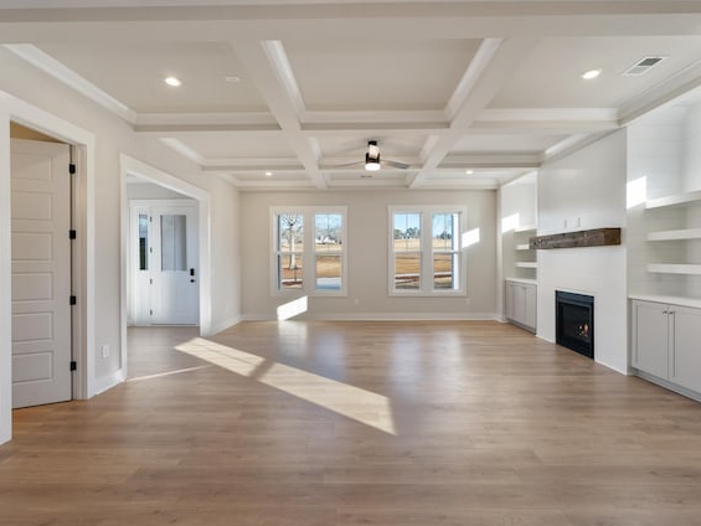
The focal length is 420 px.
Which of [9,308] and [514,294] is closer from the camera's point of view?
[9,308]

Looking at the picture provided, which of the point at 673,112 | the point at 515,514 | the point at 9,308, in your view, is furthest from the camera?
the point at 673,112

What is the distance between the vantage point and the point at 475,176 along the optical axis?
304 inches

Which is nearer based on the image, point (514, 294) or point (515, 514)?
point (515, 514)

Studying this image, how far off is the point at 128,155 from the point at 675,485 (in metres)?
5.24

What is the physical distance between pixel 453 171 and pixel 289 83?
13.6 ft

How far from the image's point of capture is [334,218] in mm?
8787

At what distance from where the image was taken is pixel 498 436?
292 centimetres

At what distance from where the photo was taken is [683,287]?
429 centimetres

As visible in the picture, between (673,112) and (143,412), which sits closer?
(143,412)

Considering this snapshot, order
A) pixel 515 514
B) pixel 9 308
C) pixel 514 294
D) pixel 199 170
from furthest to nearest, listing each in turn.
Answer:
pixel 514 294
pixel 199 170
pixel 9 308
pixel 515 514

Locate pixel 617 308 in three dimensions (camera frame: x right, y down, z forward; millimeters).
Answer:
(2964, 503, 4581)

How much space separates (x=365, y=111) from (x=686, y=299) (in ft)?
11.7

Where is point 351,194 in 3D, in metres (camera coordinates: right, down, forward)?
(0.03, -1.44, 8.68)

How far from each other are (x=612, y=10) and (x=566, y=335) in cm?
450

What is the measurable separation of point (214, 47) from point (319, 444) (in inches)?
115

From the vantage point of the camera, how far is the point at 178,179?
5.60 meters

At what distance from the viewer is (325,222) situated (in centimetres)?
879

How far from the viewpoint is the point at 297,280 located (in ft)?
29.1

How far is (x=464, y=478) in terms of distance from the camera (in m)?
2.37

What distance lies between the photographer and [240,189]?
338 inches

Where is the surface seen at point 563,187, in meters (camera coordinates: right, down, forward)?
(2.98, -1.05, 5.77)

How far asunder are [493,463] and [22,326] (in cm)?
383
